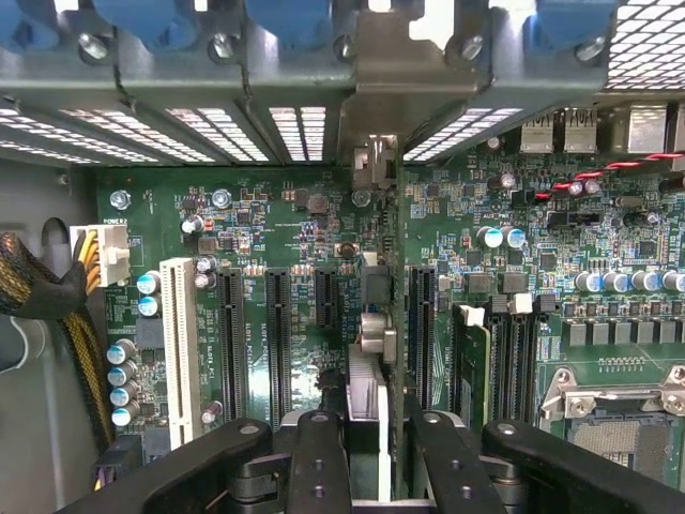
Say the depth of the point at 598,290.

7 inches.

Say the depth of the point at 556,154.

7 inches.

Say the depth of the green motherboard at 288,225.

7 inches.

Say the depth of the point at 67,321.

6 inches.

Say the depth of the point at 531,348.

7 inches.

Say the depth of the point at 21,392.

6 inches.

